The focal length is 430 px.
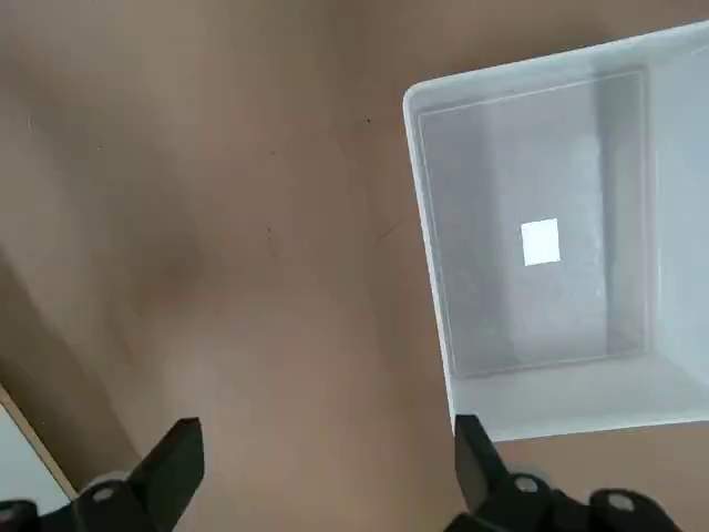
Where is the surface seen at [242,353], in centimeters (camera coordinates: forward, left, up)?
(51.0, 13.5, -10.1)

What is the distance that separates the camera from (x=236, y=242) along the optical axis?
18.62 inches

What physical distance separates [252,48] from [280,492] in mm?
530

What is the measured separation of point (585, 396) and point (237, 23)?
50.1cm

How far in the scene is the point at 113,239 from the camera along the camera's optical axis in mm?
486

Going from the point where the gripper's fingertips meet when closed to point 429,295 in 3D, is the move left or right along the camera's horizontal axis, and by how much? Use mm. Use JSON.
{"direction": "right", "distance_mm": 88}

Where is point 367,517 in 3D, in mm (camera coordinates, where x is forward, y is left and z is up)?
(557, -15, -326)

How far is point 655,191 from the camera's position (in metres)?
0.414

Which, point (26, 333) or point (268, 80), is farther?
point (26, 333)

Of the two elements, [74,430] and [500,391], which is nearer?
[500,391]

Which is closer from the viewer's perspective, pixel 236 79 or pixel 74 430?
pixel 236 79

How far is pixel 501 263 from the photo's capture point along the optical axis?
1.482ft

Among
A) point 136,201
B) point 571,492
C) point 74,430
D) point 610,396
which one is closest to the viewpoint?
point 610,396

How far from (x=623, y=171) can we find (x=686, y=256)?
9.7 cm

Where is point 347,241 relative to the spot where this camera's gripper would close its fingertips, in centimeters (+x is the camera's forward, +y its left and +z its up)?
(30.6, 0.1, 8.3)

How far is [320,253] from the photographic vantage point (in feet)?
1.534

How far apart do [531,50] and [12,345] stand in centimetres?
68.2

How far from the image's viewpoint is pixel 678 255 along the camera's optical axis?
0.399 meters

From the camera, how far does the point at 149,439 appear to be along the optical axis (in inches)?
21.95

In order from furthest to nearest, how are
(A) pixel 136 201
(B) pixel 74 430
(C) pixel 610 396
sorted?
1. (B) pixel 74 430
2. (A) pixel 136 201
3. (C) pixel 610 396

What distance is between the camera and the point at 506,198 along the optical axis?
0.433m

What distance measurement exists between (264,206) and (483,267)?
0.242 meters

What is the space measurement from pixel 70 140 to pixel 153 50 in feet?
0.447

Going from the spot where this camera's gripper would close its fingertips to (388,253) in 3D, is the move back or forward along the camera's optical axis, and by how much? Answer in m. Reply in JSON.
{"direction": "forward", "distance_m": 0.305}

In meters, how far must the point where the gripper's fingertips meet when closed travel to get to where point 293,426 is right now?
0.407

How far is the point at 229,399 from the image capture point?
1.736ft

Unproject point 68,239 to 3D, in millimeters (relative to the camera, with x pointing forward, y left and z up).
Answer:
(491, 332, 32)
